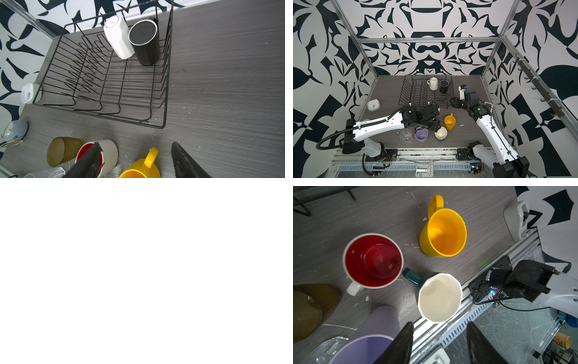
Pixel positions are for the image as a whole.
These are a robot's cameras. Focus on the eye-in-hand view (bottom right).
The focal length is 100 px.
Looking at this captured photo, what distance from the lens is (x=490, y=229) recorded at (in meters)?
0.346

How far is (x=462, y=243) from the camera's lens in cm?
19.9

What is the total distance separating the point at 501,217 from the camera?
0.360 metres

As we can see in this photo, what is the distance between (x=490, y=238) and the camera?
13.73 inches

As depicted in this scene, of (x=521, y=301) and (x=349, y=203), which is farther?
(x=521, y=301)

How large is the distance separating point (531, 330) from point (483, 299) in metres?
0.352

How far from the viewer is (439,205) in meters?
0.189

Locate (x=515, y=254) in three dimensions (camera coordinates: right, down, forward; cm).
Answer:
(30.9, -6.1, 39.9)

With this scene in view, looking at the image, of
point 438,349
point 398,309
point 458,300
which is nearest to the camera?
point 458,300

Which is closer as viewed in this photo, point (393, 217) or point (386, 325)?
point (386, 325)

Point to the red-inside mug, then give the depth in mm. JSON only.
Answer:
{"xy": [373, 259], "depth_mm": 225}

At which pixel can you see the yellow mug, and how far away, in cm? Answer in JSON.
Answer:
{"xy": [445, 234], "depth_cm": 27.2}

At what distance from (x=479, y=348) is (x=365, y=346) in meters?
0.227

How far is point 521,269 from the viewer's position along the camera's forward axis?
0.789ft

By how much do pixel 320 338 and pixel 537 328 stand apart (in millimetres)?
797

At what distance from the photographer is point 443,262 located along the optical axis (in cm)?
29.2

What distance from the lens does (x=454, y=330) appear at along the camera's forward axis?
1.052 ft

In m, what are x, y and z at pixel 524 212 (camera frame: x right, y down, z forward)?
(0.290, -0.187, 0.338)

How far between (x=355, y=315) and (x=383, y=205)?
0.799 feet
